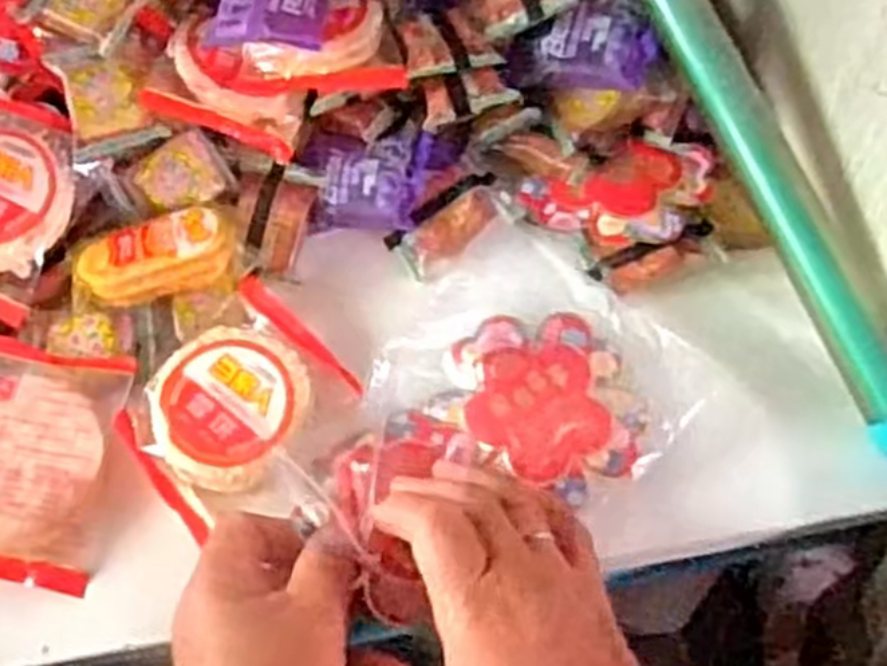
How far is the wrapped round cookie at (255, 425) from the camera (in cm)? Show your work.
Endpoints: (319, 336), (163, 501)
Real size ≈ 10.8 cm
Size in pixels = √((319 - 163)² + (501 - 336)²) = 227 px
Focal length ≈ 1050 px
Distance from the camera = focal length · real size / size in pixels = 1050 · 10.8 / 227 = 50.0 cm
